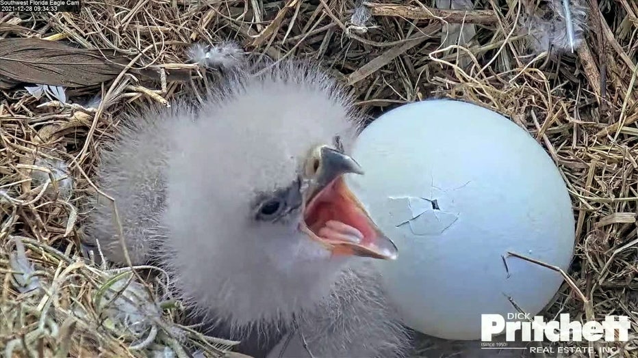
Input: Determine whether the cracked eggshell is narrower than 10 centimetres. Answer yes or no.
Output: yes
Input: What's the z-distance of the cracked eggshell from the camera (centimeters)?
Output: It's 27.0 centimetres away.
